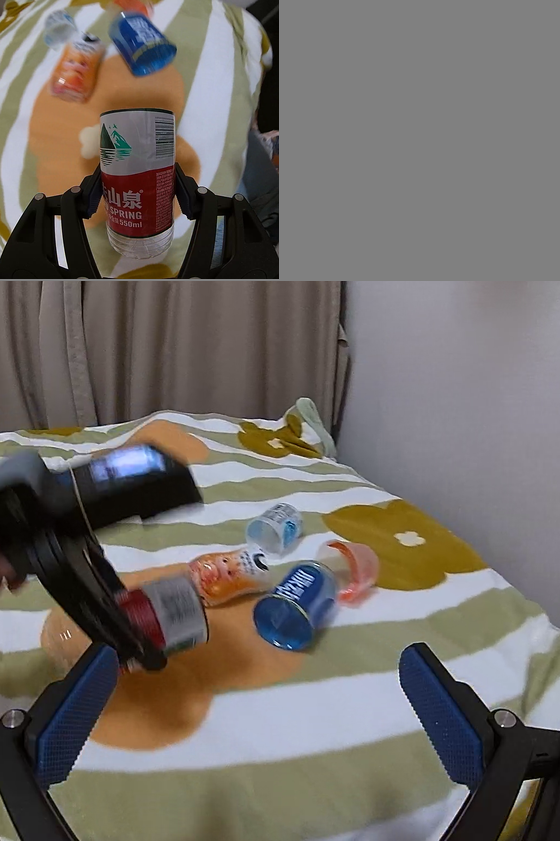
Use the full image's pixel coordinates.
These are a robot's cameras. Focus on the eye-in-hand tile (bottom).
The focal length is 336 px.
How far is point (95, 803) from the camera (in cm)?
16.1
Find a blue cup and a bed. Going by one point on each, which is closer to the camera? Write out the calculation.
Blue cup: pixel (300, 605), depth ≈ 29.9 cm
Bed: pixel (310, 723), depth ≈ 24.2 cm
Compare the depths: 24.2 < 29.9
Closer: bed
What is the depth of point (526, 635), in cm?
29.0
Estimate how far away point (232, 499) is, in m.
0.58
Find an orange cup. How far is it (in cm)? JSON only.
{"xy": [229, 575], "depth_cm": 35.2}
